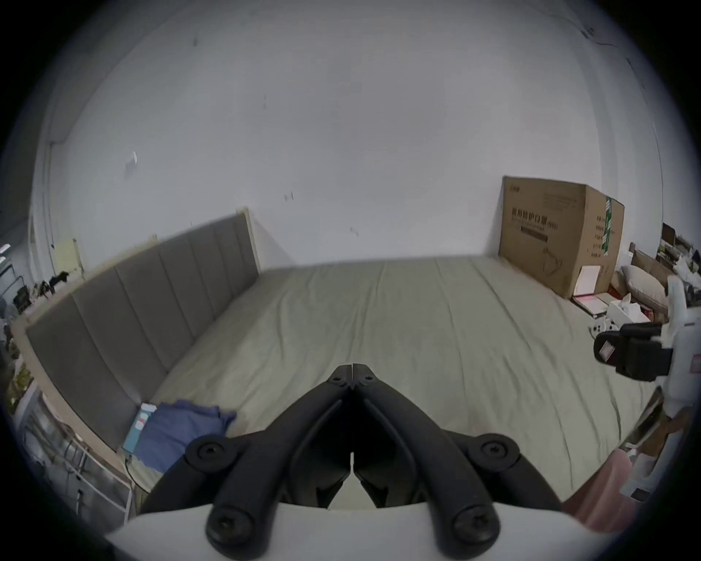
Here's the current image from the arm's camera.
camera-to-spot at (309, 333) distance (centimeters): 59.7
camera-to-spot at (370, 404) distance (centimeters): 7.4
spatial distance the spot at (320, 244) to the spot at (215, 350) (centimeters): 77.5
depth to the spot at (320, 244) (centimeters): 113.9
range to the spot at (215, 350) (centimeters): 53.9
depth offset the spot at (302, 172) relative to the spot at (388, 406) (centimeters): 90.6
measured depth of the spot at (385, 181) (centimeters): 99.0
the spot at (370, 404) to the spot at (309, 333) straight line (centimeters): 55.0
